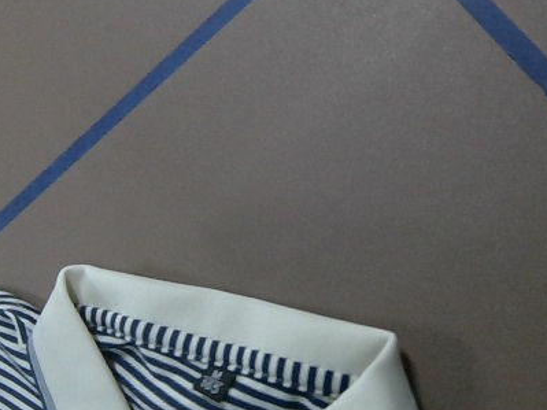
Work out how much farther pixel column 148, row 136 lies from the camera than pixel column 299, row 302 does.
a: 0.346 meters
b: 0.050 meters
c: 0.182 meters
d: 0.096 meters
b
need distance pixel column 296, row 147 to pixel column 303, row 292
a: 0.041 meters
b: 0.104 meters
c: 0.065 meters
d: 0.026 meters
c
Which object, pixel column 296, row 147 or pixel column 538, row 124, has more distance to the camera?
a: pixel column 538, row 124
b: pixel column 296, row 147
b
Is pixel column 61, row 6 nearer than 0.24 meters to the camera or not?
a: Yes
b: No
b
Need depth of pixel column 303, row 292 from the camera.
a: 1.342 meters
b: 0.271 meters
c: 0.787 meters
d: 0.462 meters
b
